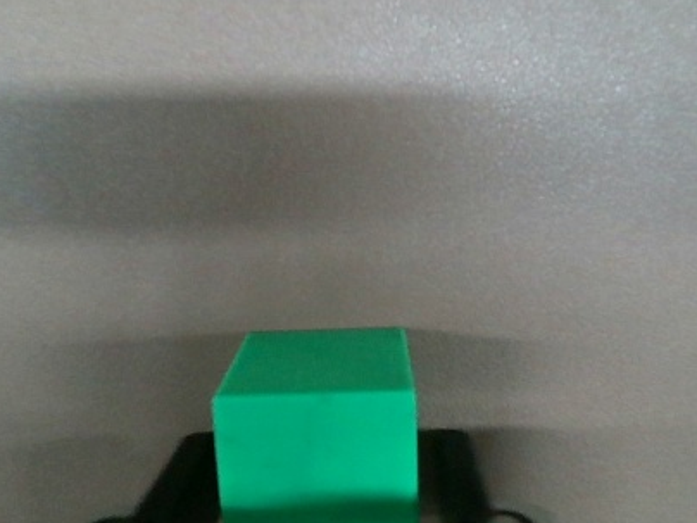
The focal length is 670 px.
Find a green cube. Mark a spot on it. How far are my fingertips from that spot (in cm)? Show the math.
Where the fingertips would meet: pixel (326, 465), depth ~ 16.4 cm
Green cube: pixel (316, 470), depth ~ 11.5 cm
Forward = object depth - fingertip depth = 11.5 - 16.4 = -4.9 cm
Right of the fingertips ~ 0.2 cm
Down from the fingertips ~ -1.7 cm
Distance = sqrt(forward**2 + right**2 + down**2) = sqrt((-4.9)**2 + 0.2**2 + (-1.7)**2) = 5.2 cm
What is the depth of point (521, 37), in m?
0.13
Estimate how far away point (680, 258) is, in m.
0.14
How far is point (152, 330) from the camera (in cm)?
14.3
